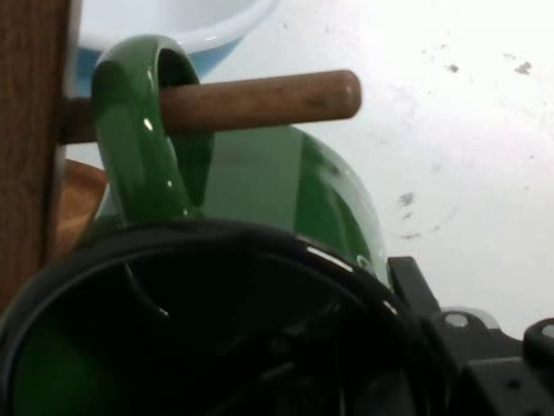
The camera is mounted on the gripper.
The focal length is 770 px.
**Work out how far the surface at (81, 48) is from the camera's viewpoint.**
Roughly 27.1 cm.

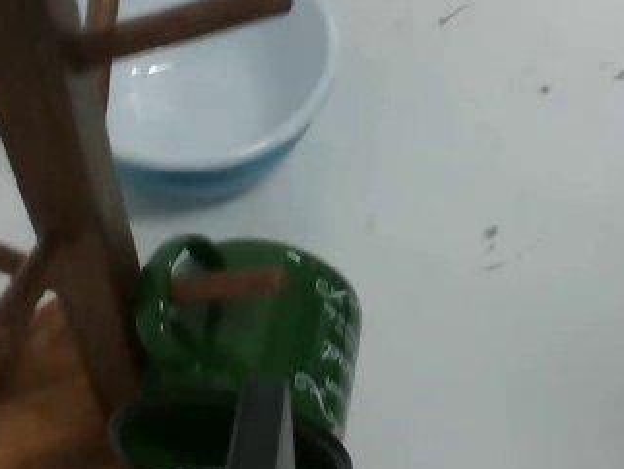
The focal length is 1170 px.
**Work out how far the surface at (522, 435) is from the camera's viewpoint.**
Roughly 54.7 cm.

